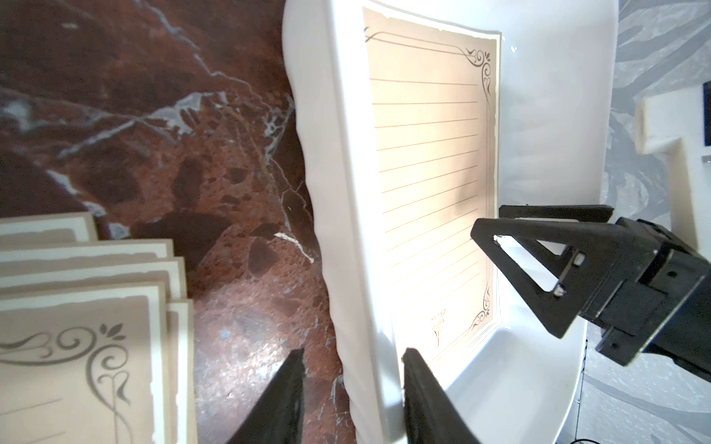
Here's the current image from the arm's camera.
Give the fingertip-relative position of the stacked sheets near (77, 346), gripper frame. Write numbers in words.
Ten centimetres to the left, one centimetre up, zero centimetres back.

